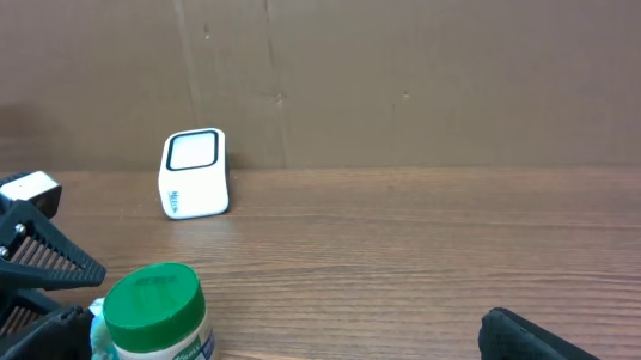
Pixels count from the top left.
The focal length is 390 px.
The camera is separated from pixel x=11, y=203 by 277 mm.
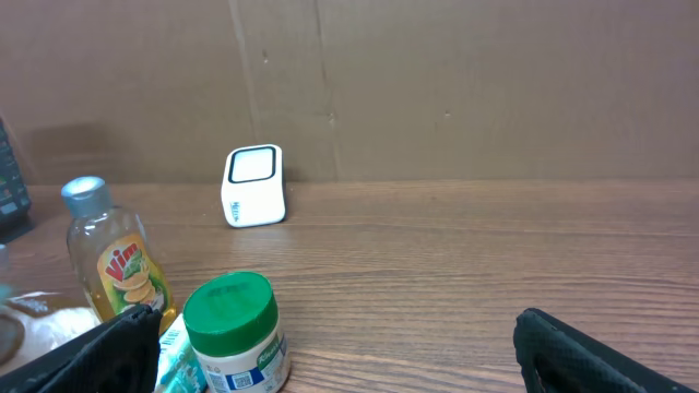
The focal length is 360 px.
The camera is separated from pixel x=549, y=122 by 545 mm.
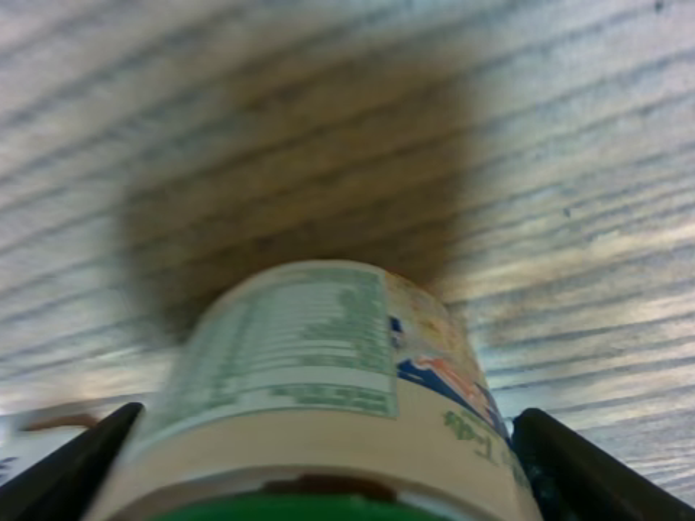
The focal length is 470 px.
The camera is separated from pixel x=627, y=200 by 97 mm.
